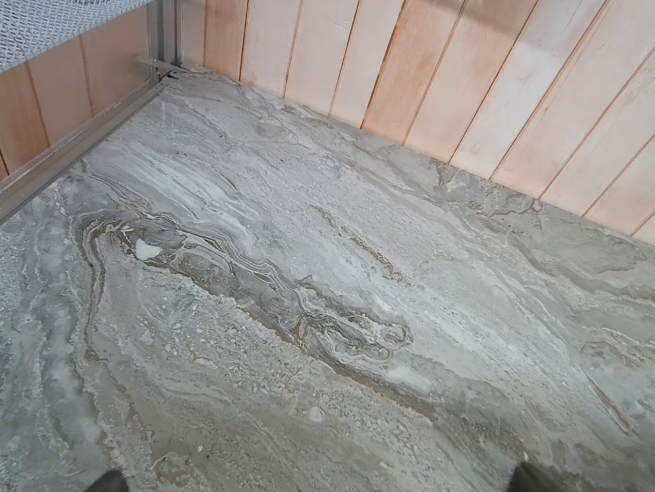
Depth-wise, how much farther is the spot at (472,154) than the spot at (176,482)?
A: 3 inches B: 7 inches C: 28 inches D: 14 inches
D: 14 inches
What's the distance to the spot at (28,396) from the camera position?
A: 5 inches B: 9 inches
B: 9 inches
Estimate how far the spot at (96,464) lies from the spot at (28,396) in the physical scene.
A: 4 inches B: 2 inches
B: 2 inches
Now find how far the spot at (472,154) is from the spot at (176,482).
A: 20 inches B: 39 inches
A: 20 inches
